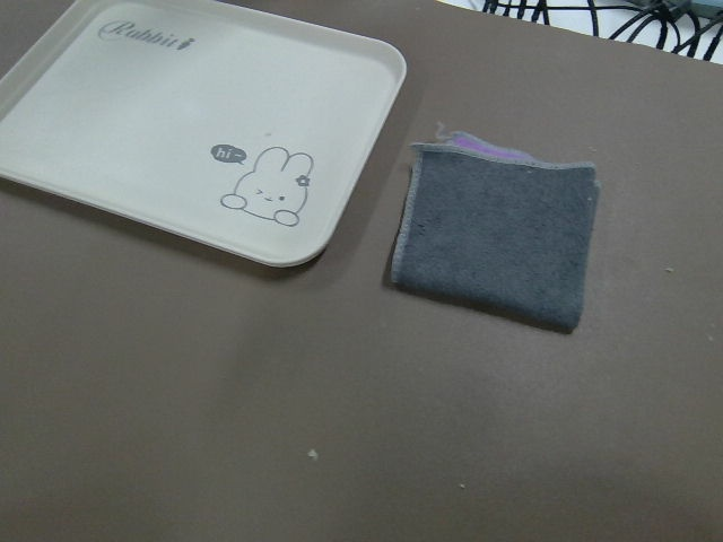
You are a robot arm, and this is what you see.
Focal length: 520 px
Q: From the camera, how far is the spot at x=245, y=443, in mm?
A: The spot at x=245, y=443 sits about 298 millimeters away.
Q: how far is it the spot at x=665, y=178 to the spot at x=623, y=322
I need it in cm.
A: approx 12.5 centimeters
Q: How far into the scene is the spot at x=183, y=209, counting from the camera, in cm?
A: 37.1 centimeters or so.
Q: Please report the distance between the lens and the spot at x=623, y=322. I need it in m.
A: 0.328 meters or so.
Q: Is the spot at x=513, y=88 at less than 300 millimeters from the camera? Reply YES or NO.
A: NO.
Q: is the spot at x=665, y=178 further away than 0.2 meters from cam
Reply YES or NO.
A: YES.
